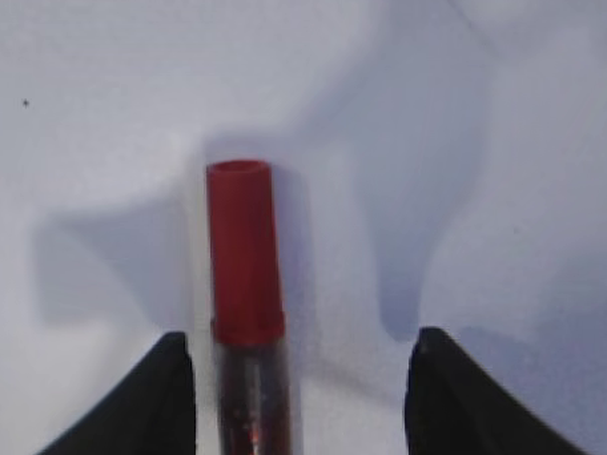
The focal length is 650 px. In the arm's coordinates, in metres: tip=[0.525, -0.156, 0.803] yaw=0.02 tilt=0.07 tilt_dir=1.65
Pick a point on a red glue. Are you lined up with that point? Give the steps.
Red glue: pixel (244, 264)
Spot straight below the gripper: (297, 335)
Gap right in the image ≈ -0.010 m
Gap up in the image ≈ 0.017 m
Image right, in the arm's axes = (cos(yaw), sin(yaw)) = (cos(0.02), sin(0.02)) = (1.000, 0.020)
Image up, in the arm's axes = (-sin(yaw), cos(yaw)) = (-0.020, 1.000)
Move = gap right * image right + gap up * image up = -0.010 * (1.000, 0.020) + 0.017 * (-0.020, 1.000) = (-0.010, 0.017) m
Target = tip + move = (0.525, -0.156) + (-0.010, 0.017) = (0.515, -0.139) m
Distance to move = sqrt((-0.010)^2 + 0.017^2) = 0.01972 m
Lined up (within 0.02 m)? 0.01972 < 0.02, so yes
